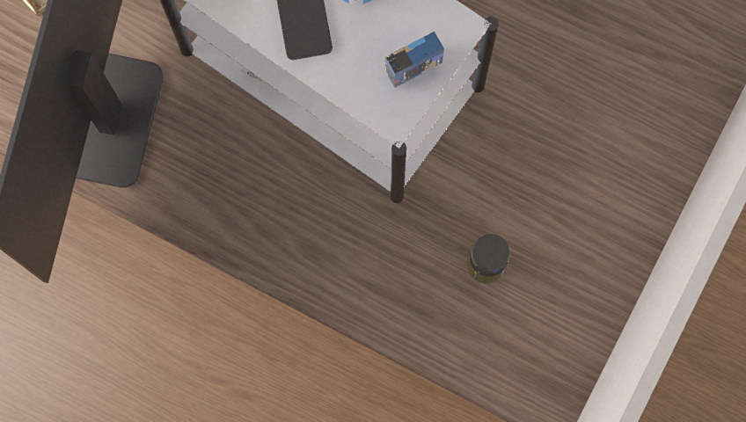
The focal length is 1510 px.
How far from the jar near x=488, y=258 is the monitor near x=72, y=127, in meters?
=> It's about 0.67 meters.
How far from the box near x=414, y=59 is the point at x=130, y=104, in meters?
=> It's about 0.60 meters.
How far from the point at x=350, y=151 is the point at x=438, y=112, in meters?
=> It's about 0.21 meters.
How far from the point at x=106, y=110 is the point at x=266, y=67, in meters?
=> It's about 0.27 meters.
